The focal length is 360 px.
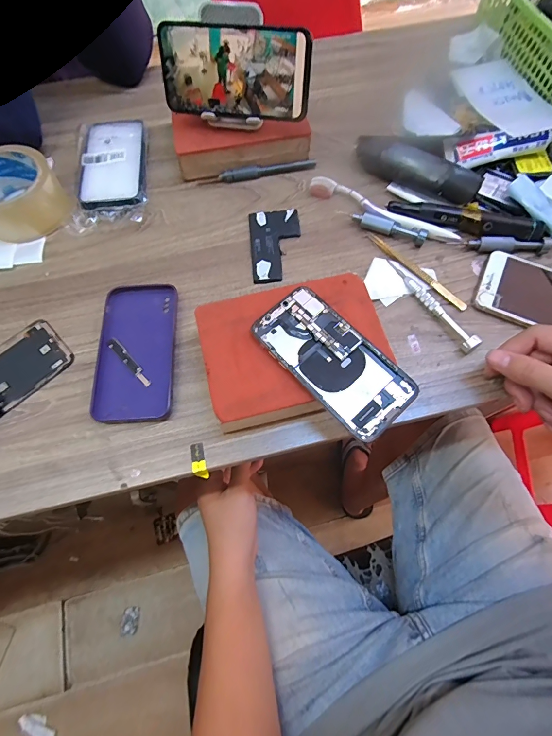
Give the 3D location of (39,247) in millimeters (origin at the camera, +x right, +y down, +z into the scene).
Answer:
(-268, -136, 409)

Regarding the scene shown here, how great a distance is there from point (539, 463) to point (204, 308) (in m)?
1.044

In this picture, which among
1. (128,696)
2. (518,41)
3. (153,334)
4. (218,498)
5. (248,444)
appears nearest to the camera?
(248,444)

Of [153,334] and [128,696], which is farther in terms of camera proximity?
[128,696]

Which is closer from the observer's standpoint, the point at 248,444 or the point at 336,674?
the point at 248,444

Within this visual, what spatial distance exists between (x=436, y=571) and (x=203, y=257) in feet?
1.526

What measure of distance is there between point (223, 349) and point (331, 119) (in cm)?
37.8

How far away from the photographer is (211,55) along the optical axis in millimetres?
371

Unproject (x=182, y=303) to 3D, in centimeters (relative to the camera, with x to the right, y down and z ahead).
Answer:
(-9.9, -6.9, 38.3)

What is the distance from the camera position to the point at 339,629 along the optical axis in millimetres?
397

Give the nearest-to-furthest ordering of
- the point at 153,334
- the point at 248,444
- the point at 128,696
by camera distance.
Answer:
the point at 248,444 < the point at 153,334 < the point at 128,696

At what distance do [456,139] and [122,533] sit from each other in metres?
1.099

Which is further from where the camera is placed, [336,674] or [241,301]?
[336,674]

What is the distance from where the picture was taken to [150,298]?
380 millimetres

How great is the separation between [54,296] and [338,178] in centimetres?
35.9

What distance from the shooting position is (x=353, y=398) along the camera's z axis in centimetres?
29.9

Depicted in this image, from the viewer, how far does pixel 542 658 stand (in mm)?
352

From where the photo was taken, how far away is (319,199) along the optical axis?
433 mm

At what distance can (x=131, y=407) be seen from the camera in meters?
0.334

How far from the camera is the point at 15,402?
1.123 ft

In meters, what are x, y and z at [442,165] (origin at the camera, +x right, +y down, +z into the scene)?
(0.182, -0.221, 0.394)

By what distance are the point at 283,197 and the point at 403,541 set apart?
1.579 feet

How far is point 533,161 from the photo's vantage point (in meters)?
0.428
